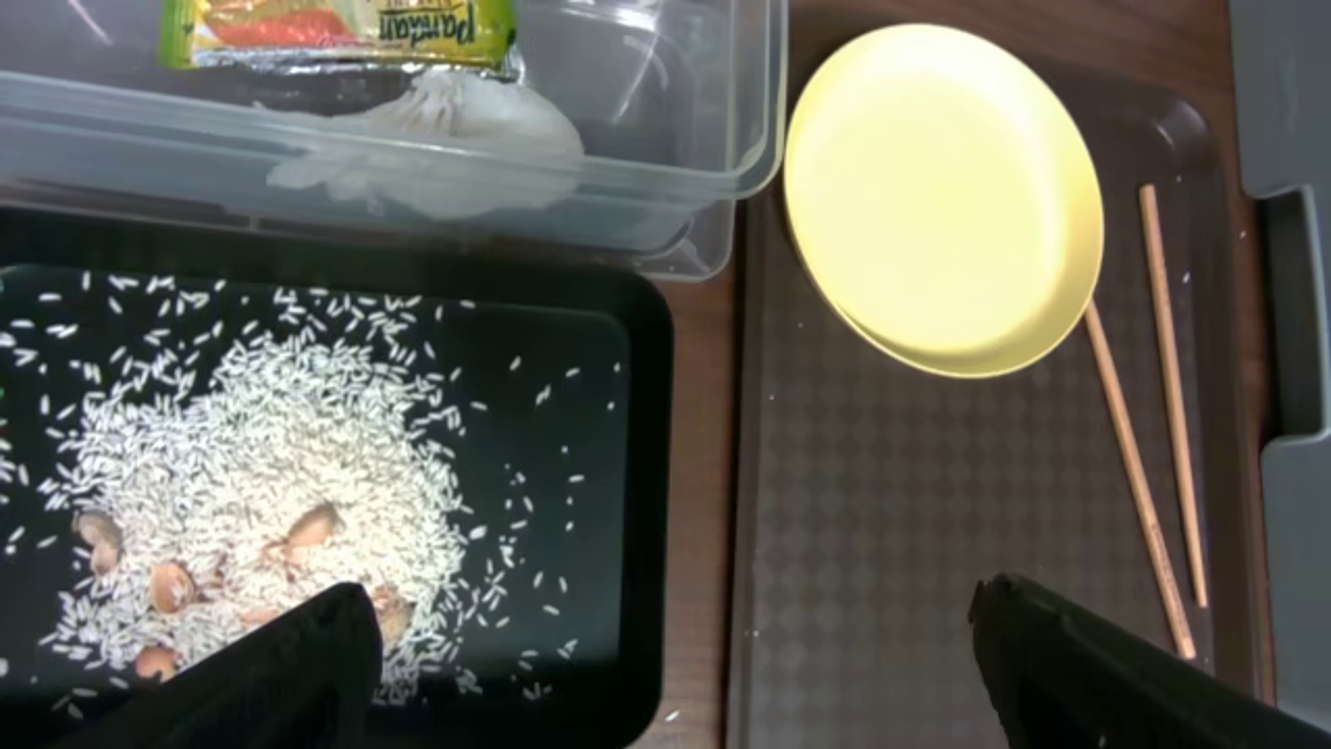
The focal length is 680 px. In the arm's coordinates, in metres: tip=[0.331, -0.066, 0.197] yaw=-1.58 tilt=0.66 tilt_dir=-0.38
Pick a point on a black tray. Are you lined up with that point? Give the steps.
Black tray: at (566, 319)
Spot straight below the gripper: (539, 523)
Error right in the image: about 0.009 m
Error up in the image: about 0.090 m
Image right, in the arm's axes = (cos(yaw), sin(yaw)) = (cos(-1.58), sin(-1.58)) = (-0.009, -1.000)
Image up, in the arm's axes = (-sin(yaw), cos(yaw)) = (1.000, -0.009)
Move = error right * image right + error up * image up = 0.009 * (-0.009, -1.000) + 0.090 * (1.000, -0.009) = (0.090, -0.010) m
Target = tip + move = (0.331, -0.066) + (0.090, -0.010) = (0.421, -0.076) m
Distance to move = sqrt(0.090^2 + (-0.010)^2) = 0.091 m
Lined up (within 0.02 m)? 0.091 >= 0.02, so no
